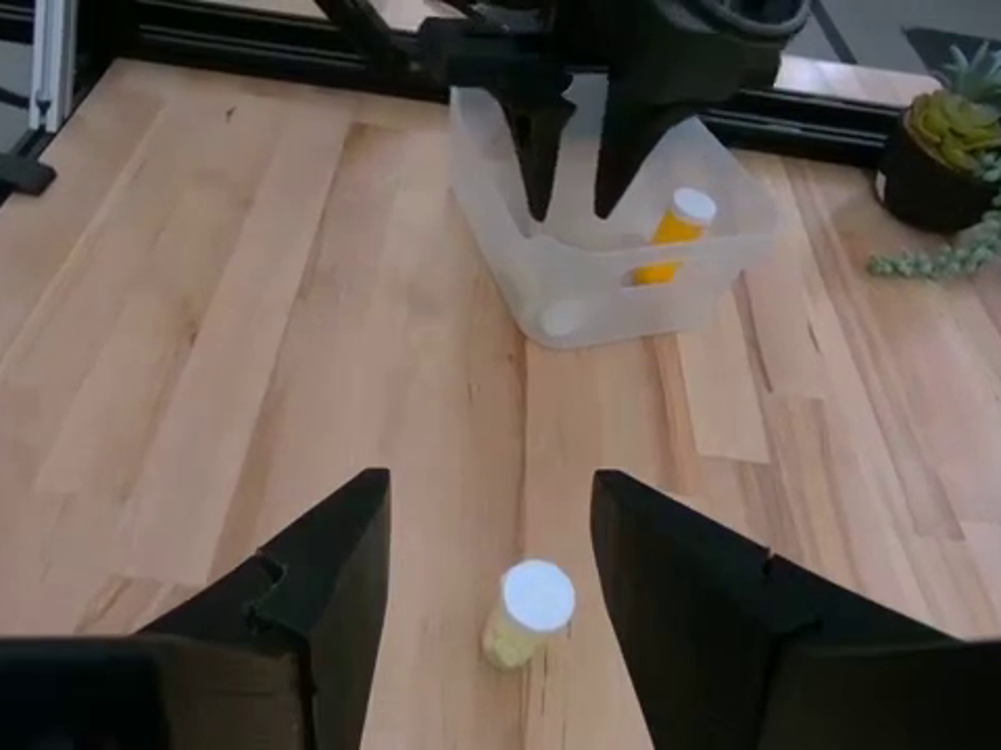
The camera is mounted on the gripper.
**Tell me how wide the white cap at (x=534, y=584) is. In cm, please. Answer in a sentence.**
The estimated width of the white cap at (x=534, y=584) is 2.5 cm.

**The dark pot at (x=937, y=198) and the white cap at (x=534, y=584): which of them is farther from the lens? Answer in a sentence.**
Between the dark pot at (x=937, y=198) and the white cap at (x=534, y=584), the greater distance from the camera belongs to the dark pot.

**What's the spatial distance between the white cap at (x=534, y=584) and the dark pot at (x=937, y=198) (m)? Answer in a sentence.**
distance from the white cap at (x=534, y=584) to the dark pot at (x=937, y=198) is roughly 0.447 m

